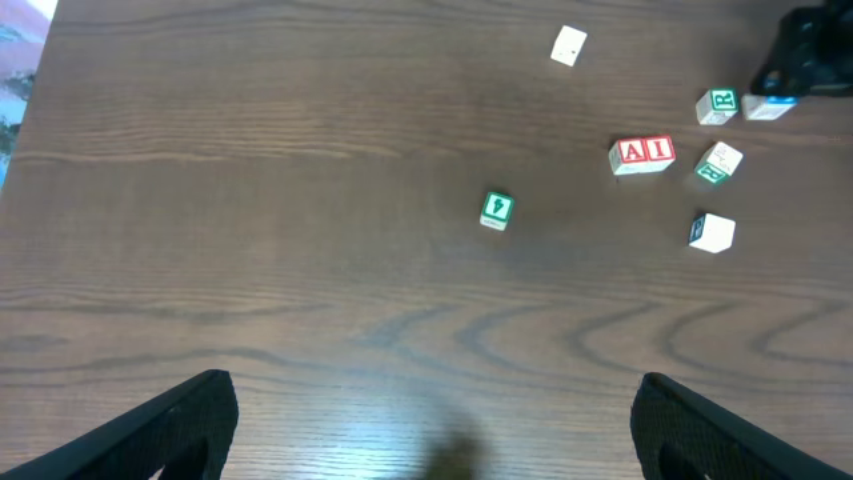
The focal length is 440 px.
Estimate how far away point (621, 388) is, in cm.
44.4
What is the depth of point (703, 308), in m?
0.461
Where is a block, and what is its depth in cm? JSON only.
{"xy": [712, 232], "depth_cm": 45.2}
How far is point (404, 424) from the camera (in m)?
0.447
